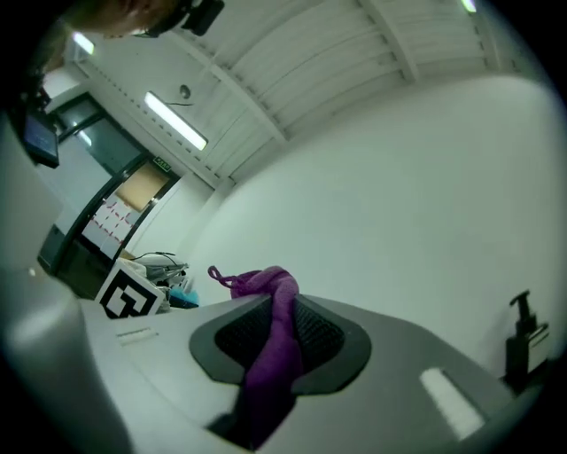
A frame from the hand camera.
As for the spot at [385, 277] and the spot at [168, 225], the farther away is the spot at [168, 225].
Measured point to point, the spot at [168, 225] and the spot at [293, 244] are 2.1 metres apart.
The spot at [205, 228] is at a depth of 1.8 metres.
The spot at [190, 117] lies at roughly 1.5 metres from the camera.
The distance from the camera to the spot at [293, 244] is 0.5 metres.
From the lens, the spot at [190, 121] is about 1.6 metres away.
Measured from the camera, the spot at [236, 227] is 1.0 metres away.
